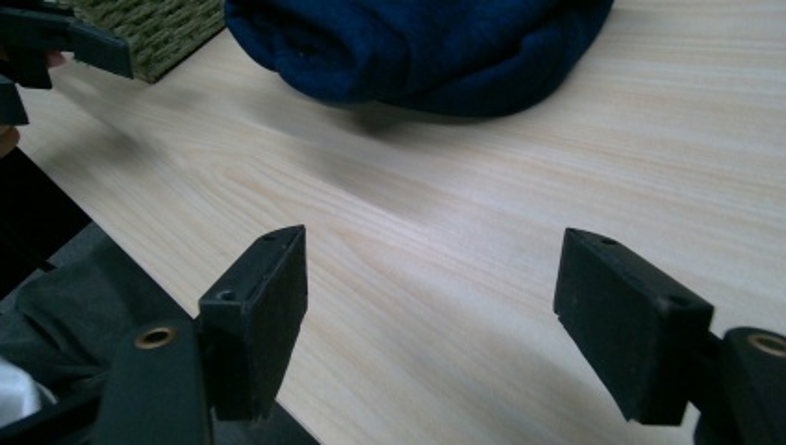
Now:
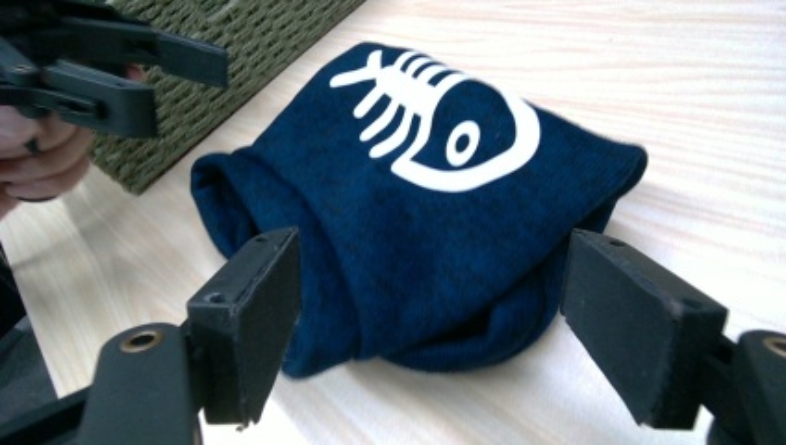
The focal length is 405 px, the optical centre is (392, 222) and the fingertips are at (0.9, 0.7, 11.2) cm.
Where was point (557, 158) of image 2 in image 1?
out of view
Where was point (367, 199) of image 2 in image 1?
out of view
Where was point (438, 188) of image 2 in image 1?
out of view
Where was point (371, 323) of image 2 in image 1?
[419, 42]
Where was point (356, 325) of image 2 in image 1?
[405, 44]
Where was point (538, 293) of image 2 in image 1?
[561, 31]
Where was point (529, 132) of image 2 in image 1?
out of view
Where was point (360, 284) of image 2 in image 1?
[406, 18]
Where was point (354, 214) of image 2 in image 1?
out of view
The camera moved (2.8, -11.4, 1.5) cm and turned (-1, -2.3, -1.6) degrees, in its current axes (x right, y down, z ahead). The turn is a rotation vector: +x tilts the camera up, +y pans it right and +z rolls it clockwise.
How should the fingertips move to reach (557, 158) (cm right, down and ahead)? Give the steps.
Same point in image 1: out of view, so can't triangulate
Estimated depth ≈ 15.9 cm
Right of the camera = (x - centre x) * depth / focal length = (557 - 392) * 15.9 / 405 = 6.5 cm
Down from the camera = (y - centre y) * depth / focal length = (158 - 222) * 15.9 / 405 = -2.5 cm
From the fingertips = (right, down, depth) - fingertips = (6.5, -2.5, 15.9) - (0.9, 0.7, 11.2) = (5.6, -3.2, 4.7) cm
Between the fingers? no
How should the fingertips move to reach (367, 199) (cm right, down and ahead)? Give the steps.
Same point in image 1: out of view, so can't triangulate
Estimated depth ≈ 18.1 cm
Right of the camera = (x - centre x) * depth / focal length = (367 - 392) * 18.1 / 405 = -1.1 cm
Down from the camera = (y - centre y) * depth / focal length = (199 - 222) * 18.1 / 405 = -1.0 cm
From the fingertips = (right, down, depth) - fingertips = (-1.1, -1.0, 18.1) - (0.9, 0.7, 11.2) = (-2.0, -1.7, 6.9) cm
Between the fingers? no
